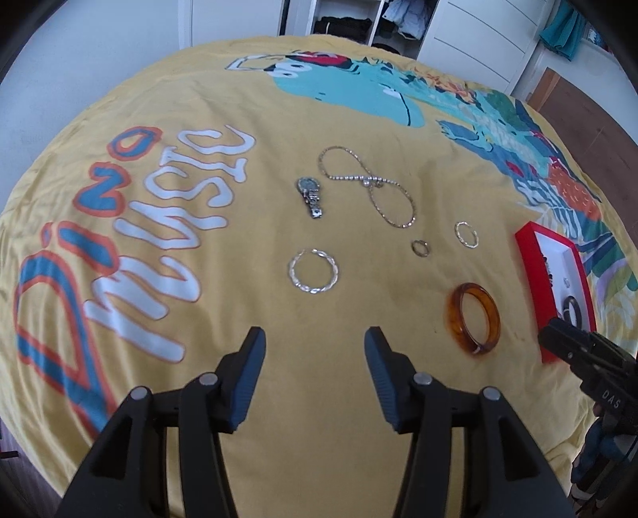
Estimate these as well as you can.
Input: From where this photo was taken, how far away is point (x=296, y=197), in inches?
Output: 9.4 inches
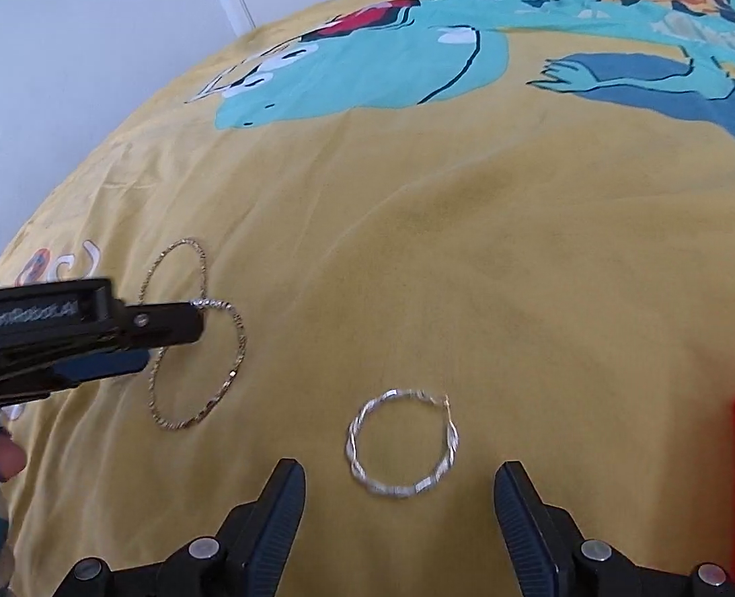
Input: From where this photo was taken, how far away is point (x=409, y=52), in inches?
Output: 14.5 inches
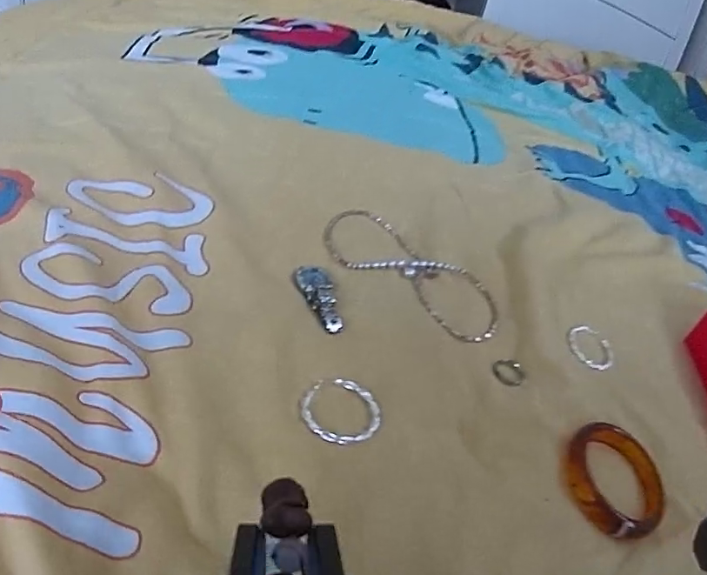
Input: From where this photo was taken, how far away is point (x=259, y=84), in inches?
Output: 22.4 inches
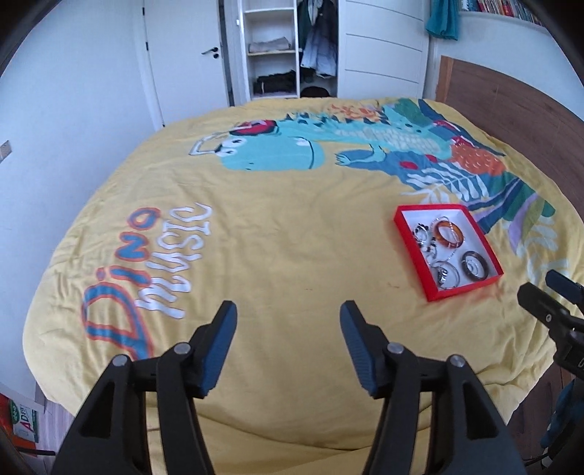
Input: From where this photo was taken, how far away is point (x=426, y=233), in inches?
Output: 16.3 inches
